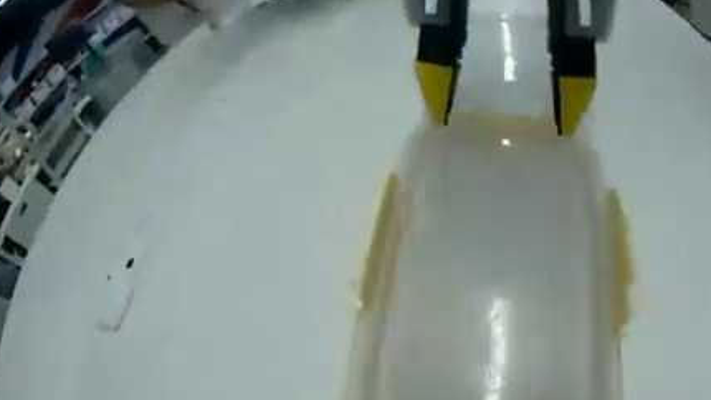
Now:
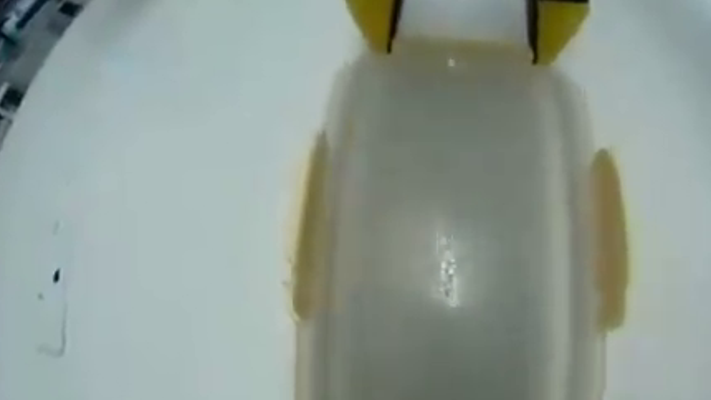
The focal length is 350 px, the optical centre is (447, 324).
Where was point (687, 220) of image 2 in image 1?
[634, 272]
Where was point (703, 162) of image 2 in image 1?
[659, 221]
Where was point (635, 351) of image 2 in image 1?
[571, 384]
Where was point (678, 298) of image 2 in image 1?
[621, 340]
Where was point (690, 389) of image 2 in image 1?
out of view
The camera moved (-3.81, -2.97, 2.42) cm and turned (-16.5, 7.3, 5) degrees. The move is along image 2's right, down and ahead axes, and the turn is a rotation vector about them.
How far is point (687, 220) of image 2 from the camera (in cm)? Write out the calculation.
Same point in image 1: (634, 272)
Lens distortion: too large to triangulate
Estimated depth ≈ 12.2 cm
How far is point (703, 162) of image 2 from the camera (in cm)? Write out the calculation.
Same point in image 1: (659, 221)
Lens distortion: too large to triangulate
Estimated depth ≈ 12.4 cm
